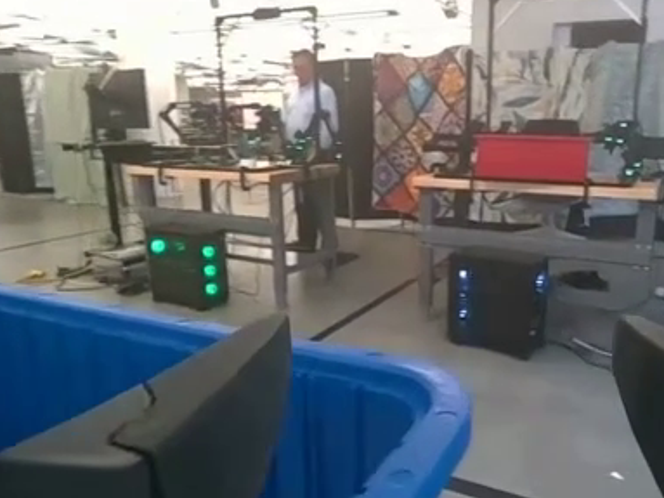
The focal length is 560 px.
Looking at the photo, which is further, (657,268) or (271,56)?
(271,56)

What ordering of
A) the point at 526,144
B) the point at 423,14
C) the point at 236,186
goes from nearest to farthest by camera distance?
the point at 526,144
the point at 236,186
the point at 423,14

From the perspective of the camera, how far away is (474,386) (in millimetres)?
2392

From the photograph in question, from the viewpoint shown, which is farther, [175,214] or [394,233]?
[394,233]

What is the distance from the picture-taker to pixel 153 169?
145.52 inches

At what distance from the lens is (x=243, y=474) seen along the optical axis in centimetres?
8.2

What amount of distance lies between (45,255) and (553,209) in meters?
3.521

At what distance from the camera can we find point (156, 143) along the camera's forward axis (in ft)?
13.161

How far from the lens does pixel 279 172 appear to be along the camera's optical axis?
3.401m

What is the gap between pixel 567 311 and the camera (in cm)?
286.6

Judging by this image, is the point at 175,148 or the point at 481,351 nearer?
the point at 481,351

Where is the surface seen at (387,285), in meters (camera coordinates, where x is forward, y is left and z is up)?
(3.812, -0.390, -0.248)

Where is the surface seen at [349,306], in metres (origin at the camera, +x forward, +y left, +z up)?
(3.465, -0.119, -0.352)

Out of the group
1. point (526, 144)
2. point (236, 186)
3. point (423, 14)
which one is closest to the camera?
point (526, 144)

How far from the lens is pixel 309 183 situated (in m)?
3.763

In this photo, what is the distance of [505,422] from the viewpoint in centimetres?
209.8

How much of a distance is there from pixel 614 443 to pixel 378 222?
3.997 m

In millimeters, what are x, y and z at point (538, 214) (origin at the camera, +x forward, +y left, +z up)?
(2978, -1142, 193)

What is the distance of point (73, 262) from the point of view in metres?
4.131

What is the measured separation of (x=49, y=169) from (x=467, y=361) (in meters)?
4.732

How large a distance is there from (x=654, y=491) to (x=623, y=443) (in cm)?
27.1

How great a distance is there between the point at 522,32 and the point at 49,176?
4.595 metres

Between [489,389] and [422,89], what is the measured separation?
360.9 centimetres
